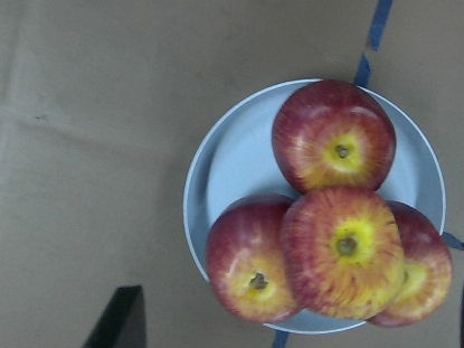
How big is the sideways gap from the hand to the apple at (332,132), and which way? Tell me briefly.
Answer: About 1.1 inches right.
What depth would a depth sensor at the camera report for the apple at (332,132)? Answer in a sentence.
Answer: It's roughly 11.9 inches from the lens.
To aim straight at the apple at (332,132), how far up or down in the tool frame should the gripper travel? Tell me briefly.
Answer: 1.2 inches up in the wrist view.
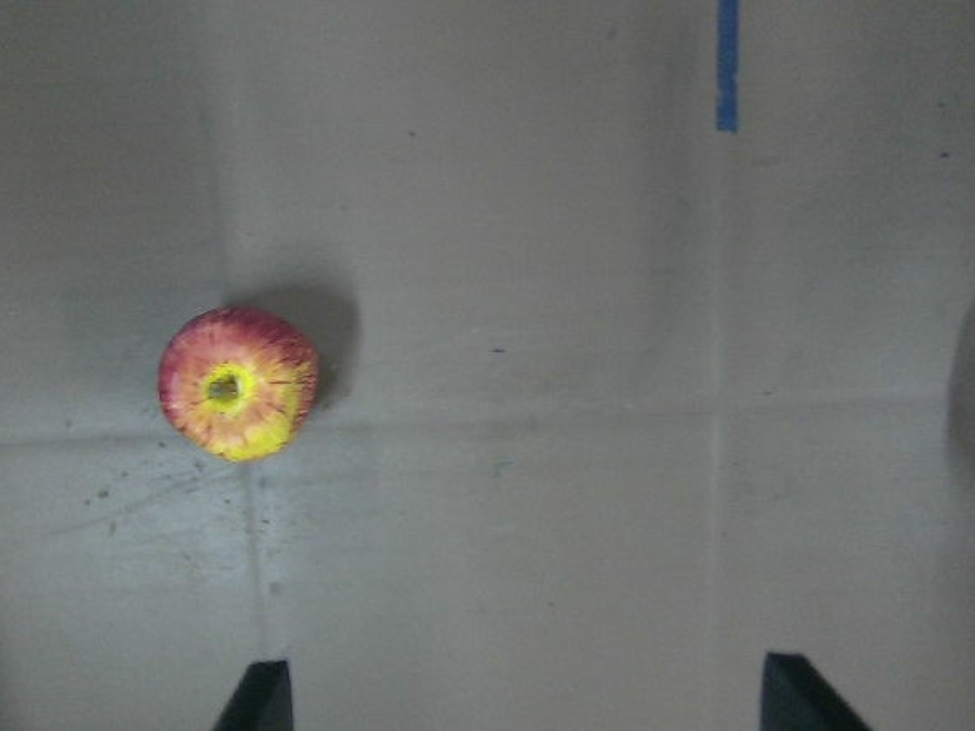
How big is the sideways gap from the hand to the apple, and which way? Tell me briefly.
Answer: About 4.3 inches left.
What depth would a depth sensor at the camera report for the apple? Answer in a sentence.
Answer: It's roughly 12.9 inches from the lens.
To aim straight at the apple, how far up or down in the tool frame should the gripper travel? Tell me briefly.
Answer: 2.2 inches up in the wrist view.
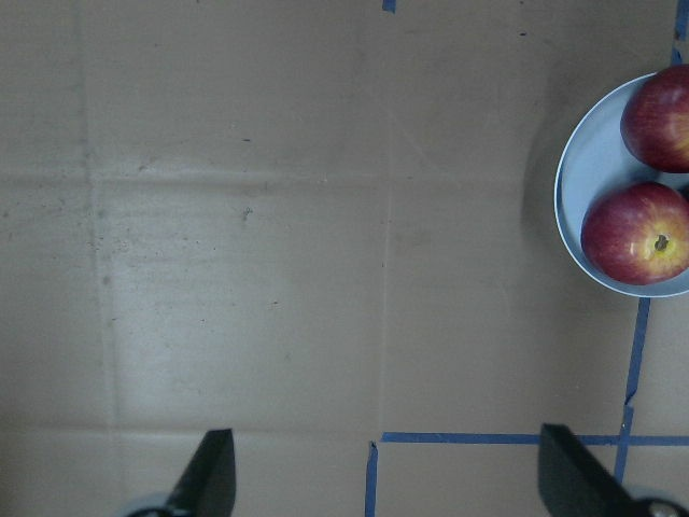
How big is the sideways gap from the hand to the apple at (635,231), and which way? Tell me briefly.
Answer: About 7.8 inches right.
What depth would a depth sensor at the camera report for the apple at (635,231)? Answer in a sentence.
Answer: It's roughly 14.2 inches from the lens.
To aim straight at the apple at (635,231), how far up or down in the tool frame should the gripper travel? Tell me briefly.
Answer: 2.3 inches up in the wrist view.
